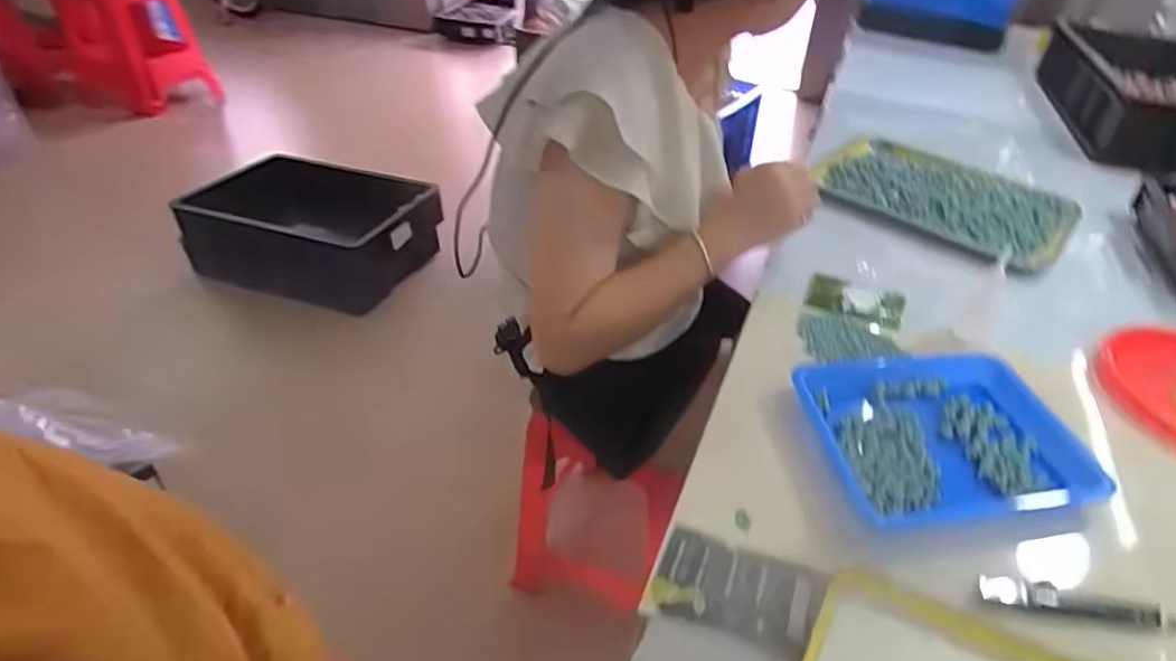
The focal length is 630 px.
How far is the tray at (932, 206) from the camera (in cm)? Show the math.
Endpoints: (815, 162), (1066, 242)
Physical size ≈ 38.9 cm
Size in pixels = √((1066 - 815)² + (242 - 162)²) = 263 px
Depth = focal length × physical size / size in pixels = 630 × 38.9 / 263 = 93.2 cm
